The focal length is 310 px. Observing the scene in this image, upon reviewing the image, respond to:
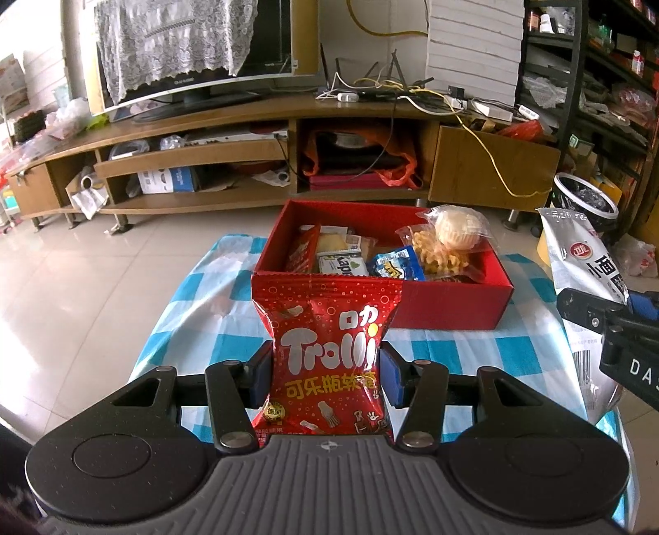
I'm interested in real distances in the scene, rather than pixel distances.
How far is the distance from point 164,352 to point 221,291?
11.2 centimetres

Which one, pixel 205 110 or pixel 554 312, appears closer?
pixel 554 312

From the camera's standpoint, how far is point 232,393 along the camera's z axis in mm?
81

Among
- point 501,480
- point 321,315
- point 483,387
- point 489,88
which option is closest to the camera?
point 501,480

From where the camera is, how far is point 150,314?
70.9cm

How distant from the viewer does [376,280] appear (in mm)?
154

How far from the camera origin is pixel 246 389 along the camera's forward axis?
0.10 metres

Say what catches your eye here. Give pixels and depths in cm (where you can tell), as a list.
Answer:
- blue-and-white checked cloth (197, 304): 36.0 cm
- round cake (448, 238): 35.3 cm
- long wooden TV stand (268, 119): 73.9 cm
- red box (453, 304): 31.1 cm
- lace-draped screen (185, 45)
- red Trolli gummy bag (325, 329): 14.9 cm

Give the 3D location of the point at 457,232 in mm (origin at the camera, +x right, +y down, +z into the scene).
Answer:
(155, -54, 345)

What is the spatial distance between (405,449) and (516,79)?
1350 mm

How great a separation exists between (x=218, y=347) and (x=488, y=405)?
30.2 cm

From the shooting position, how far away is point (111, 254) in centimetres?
89.9

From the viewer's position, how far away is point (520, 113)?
0.81 metres

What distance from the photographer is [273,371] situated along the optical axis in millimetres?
129

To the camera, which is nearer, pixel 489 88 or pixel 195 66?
pixel 195 66

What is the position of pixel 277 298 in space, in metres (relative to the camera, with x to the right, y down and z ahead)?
(-0.025, 0.010, 0.150)

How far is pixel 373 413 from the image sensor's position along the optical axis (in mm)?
128

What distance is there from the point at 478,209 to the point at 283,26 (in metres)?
0.96
